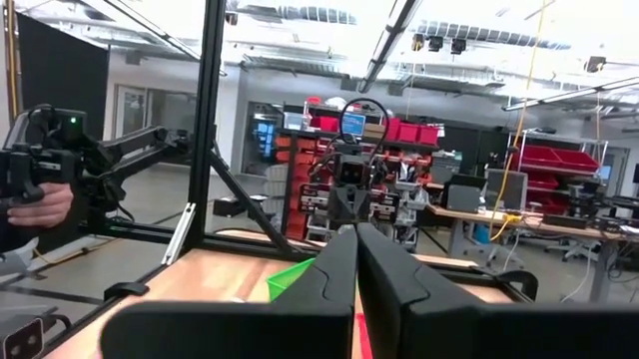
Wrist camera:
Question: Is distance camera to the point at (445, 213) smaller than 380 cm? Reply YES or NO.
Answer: YES

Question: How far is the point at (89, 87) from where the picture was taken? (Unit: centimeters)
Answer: Around 286.7 cm.

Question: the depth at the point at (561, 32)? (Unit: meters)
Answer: It's about 3.443 m away.

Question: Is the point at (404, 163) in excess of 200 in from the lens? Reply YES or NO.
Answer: NO

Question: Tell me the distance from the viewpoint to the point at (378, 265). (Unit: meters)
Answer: The depth is 0.074 m.

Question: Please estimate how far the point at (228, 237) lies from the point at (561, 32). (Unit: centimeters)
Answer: roughly 424.7 cm

